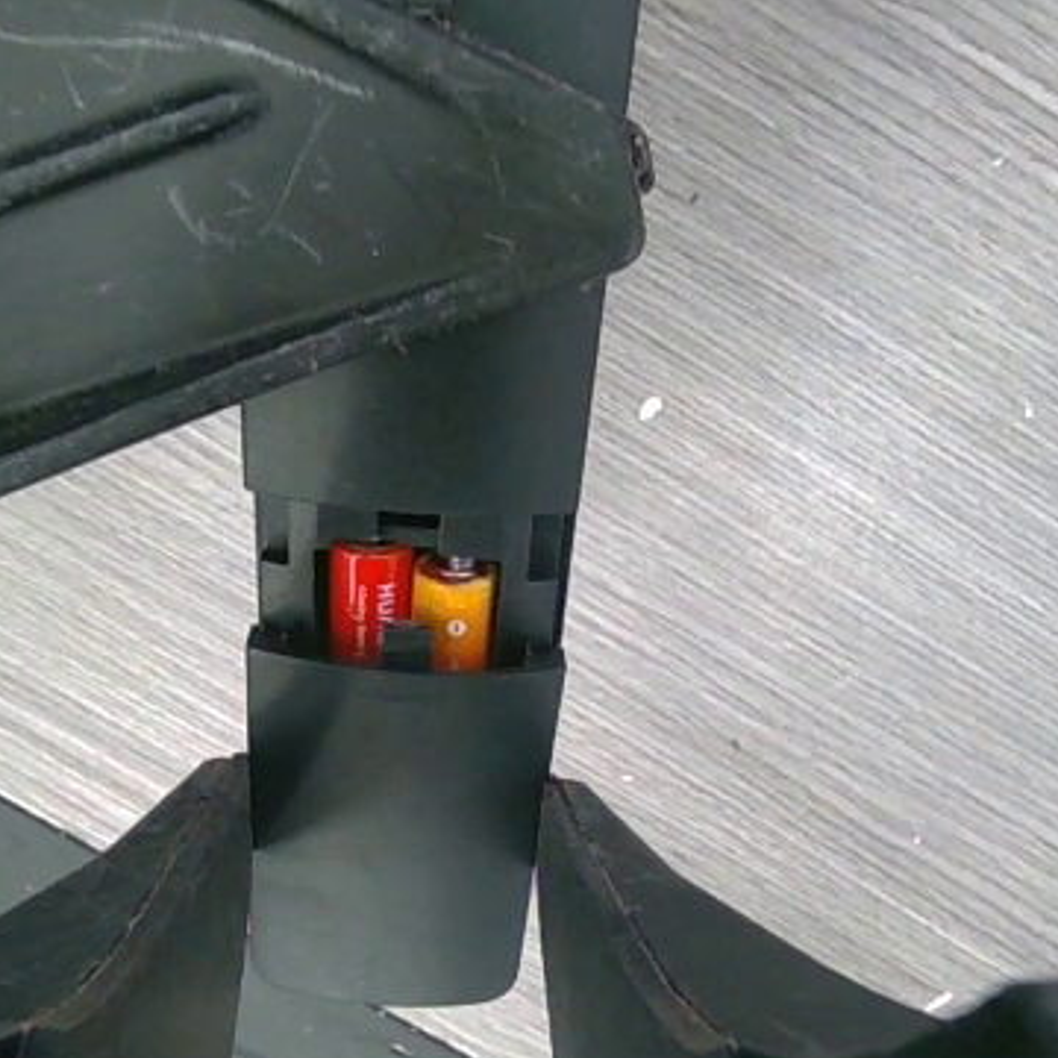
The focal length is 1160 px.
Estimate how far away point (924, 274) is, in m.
0.242
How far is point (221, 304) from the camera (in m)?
0.107
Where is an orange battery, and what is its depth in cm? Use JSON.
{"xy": [454, 595], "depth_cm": 13.4}
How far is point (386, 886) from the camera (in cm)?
14.8
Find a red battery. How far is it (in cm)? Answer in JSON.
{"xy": [368, 574], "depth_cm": 13.3}
